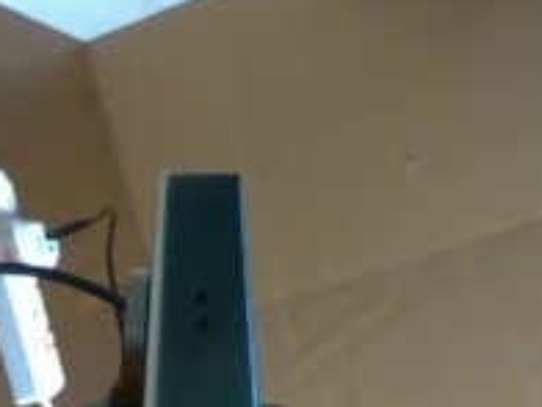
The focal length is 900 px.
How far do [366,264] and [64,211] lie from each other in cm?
37.1

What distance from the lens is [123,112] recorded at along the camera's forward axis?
47.48 inches

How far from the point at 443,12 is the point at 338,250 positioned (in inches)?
12.59

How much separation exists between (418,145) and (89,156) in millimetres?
408

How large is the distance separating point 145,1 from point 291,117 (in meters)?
0.243

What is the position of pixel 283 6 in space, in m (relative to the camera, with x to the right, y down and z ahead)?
(0.014, -0.256, 1.156)

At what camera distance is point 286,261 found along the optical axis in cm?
113.9

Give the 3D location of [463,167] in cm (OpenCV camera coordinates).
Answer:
(22.8, -4.5, 109.6)

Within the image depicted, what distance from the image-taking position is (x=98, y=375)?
939 millimetres

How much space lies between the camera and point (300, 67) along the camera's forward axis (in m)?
1.148

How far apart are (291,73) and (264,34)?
64 mm

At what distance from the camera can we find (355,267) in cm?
111.9

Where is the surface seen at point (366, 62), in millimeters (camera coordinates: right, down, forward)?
(117, -178, 1128)

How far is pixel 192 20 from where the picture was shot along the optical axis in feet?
3.892

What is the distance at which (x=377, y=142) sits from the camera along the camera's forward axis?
1121 millimetres

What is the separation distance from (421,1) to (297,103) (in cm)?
20.0

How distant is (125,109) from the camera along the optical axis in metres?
1.205

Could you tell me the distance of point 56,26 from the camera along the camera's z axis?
1.131 metres
